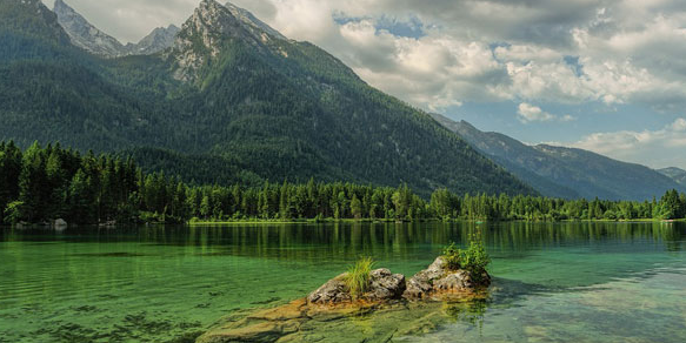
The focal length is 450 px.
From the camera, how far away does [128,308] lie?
88.4 feet

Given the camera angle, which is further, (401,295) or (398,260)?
(398,260)

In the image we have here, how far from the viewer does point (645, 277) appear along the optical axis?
38.5 metres

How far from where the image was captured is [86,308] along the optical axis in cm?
2696

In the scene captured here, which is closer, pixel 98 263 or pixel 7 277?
pixel 7 277

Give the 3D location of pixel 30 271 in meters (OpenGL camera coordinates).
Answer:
(-27.82, -8.99, -42.58)

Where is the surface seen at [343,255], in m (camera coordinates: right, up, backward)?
(0.16, -11.54, -62.07)

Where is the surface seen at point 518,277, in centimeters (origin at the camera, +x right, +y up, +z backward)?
(1575, -958, -3971)

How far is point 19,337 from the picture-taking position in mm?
20530

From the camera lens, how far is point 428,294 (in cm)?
3049

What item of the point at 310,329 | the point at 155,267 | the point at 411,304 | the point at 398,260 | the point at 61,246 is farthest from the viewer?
the point at 61,246

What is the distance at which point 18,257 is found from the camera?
54390 millimetres

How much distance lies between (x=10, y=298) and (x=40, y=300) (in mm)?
2107

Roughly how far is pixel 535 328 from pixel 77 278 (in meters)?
35.6

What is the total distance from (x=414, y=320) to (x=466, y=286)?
389 inches

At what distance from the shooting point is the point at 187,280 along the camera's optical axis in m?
39.0

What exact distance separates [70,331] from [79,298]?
9.45 m

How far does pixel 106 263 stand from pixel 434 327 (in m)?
41.4

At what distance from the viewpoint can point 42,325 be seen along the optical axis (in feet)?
74.6

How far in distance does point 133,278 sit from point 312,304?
19.9 metres

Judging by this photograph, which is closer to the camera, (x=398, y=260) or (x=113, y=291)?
(x=113, y=291)

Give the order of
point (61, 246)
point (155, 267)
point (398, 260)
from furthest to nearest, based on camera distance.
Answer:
point (61, 246)
point (398, 260)
point (155, 267)

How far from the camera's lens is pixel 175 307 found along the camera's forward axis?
27370mm
